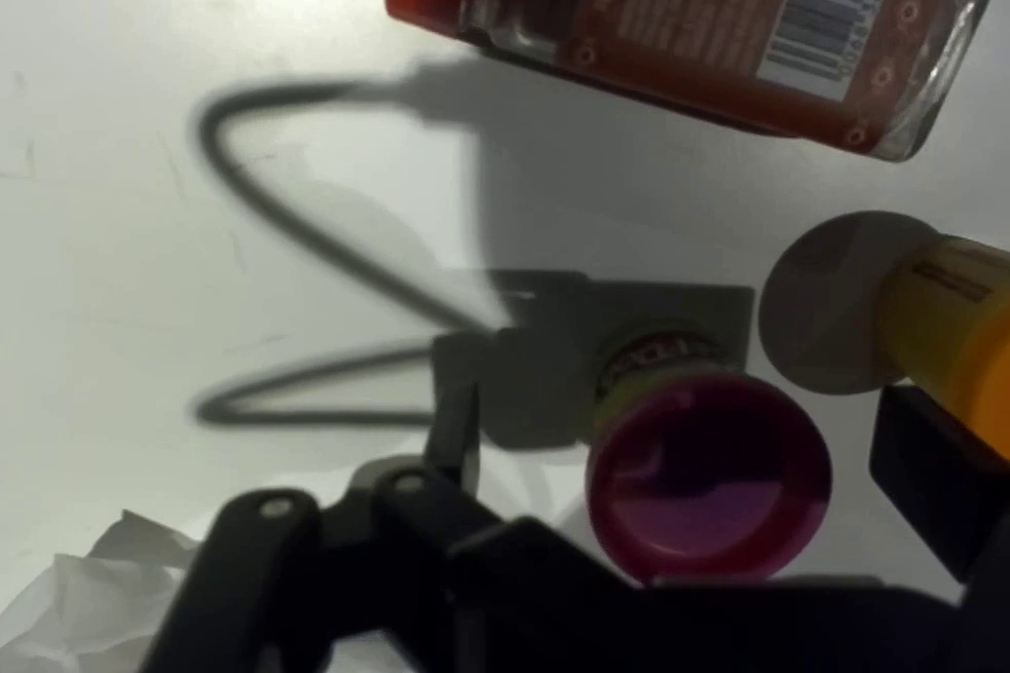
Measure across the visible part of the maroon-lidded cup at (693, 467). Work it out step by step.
Physical span ~ 5.3 cm
Edge pixels: (587, 470), (832, 465)
Span in the image = sqrt((832 - 587)**2 + (470 - 465)**2) = 245 px
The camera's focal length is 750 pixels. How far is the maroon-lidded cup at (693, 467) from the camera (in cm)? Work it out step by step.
Distance from the camera = focal length * physical span / span in the image = 750 * 5.3 / 245 = 16.2 cm
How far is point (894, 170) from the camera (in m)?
0.190
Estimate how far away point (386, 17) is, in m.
0.171
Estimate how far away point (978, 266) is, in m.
0.177
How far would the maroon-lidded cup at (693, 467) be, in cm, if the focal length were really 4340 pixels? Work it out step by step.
Distance from the camera = focal length * physical span / span in the image = 4340 * 5.3 / 245 = 93.9 cm
